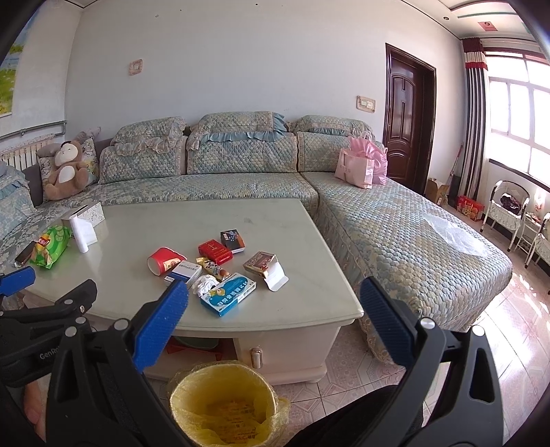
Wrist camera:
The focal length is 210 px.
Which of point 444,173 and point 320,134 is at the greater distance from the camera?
point 444,173

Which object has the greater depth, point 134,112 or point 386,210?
point 134,112

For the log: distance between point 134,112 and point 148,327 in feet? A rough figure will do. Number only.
8

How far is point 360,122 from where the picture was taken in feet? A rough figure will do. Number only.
6

